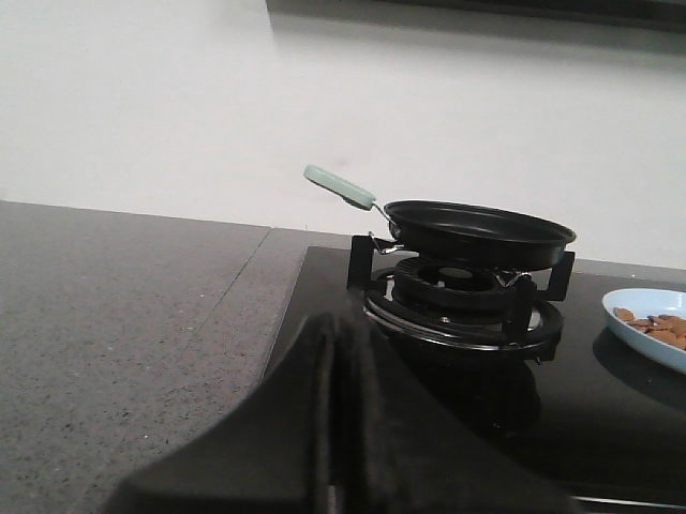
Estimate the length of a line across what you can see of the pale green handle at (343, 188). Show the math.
True span ≈ 6.1 cm
Edges: (305, 168), (373, 205)
Apparent span = √((373 - 305)² + (205 - 168)²) = 77 px
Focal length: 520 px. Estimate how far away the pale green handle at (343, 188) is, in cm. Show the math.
Distance = focal length · true span / apparent span = 520 · 6.1 / 77 = 41.2 cm
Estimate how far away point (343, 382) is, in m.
0.107
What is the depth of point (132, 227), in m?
0.684
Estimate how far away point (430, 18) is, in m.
0.681
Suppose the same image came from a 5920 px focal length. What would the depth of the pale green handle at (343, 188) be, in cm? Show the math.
Distance = focal length · true span / apparent span = 5920 · 6.1 / 77 = 469.0 cm
